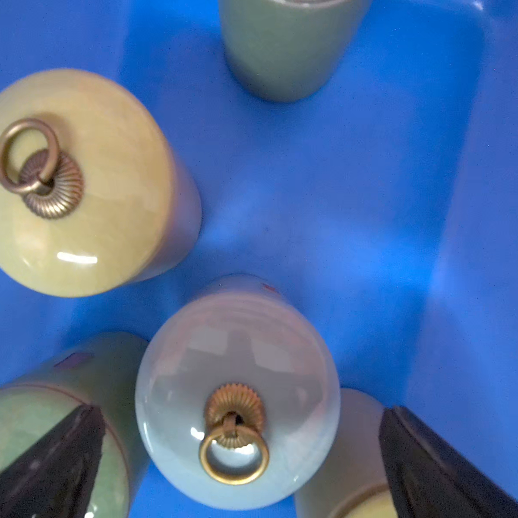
### if the hand moves 3 centimeters straight ahead, does it still fall short of the pale canister at (232,349)
Reply YES or NO.
NO

### Please give the horizontal and the vertical move that line up the jaws with the pale canister at (232,349). In cm, please.
0.6 centimeters to the left, 1.2 centimeters up

